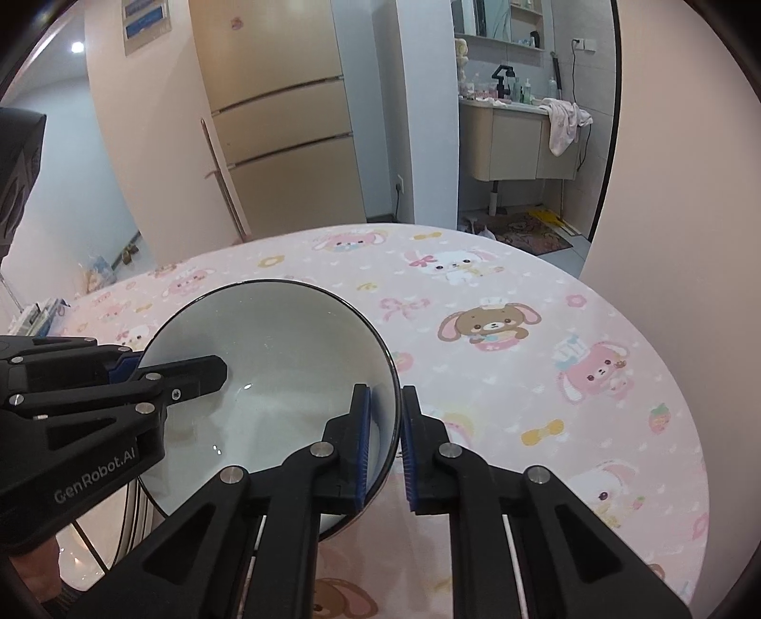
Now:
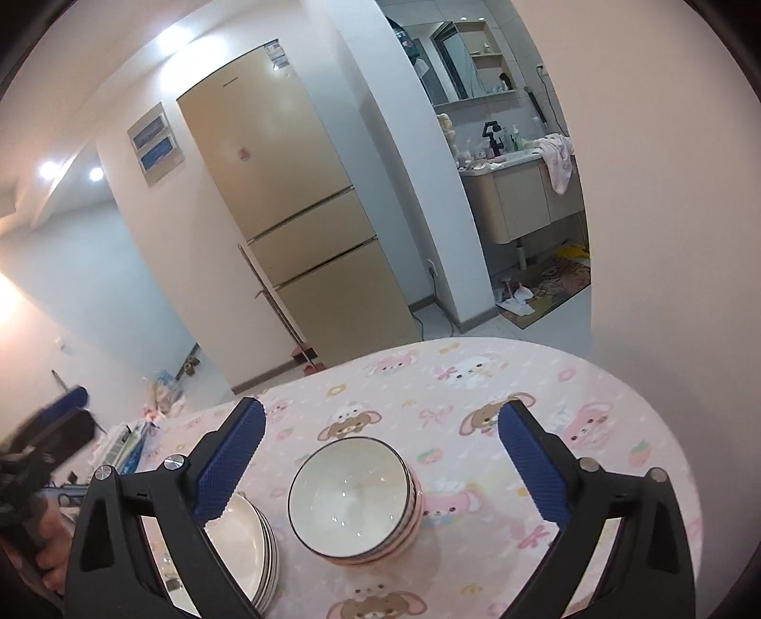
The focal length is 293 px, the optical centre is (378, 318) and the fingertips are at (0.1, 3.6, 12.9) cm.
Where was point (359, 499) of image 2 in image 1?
[279, 407]
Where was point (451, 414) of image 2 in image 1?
[426, 310]
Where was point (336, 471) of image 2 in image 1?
[249, 341]
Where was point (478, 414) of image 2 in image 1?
[465, 318]
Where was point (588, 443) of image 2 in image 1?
[606, 389]
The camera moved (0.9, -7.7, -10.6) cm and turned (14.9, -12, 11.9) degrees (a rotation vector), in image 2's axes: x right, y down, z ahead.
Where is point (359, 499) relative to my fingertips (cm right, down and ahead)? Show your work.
Same point in image 1: (279, 407)
Lens distortion: too large to triangulate
Depth ≈ 22.3 cm
Right of the camera ≈ -1.7 cm
Down from the camera ≈ 16.1 cm
Offset = (right, down, depth) - fingertips = (-1.7, 16.1, 22.3) - (0.1, 3.6, 12.9) = (-1.8, 12.5, 9.4) cm
Between the fingers? no
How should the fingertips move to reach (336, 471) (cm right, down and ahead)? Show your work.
Same point in image 1: (249, 341)
Lens distortion: too large to triangulate
Depth ≈ 24.5 cm
Right of the camera ≈ -4.0 cm
Down from the camera ≈ 14.3 cm
Offset = (right, down, depth) - fingertips = (-4.0, 14.3, 24.5) - (0.1, 3.6, 12.9) = (-4.1, 10.7, 11.6) cm
Between the fingers? no
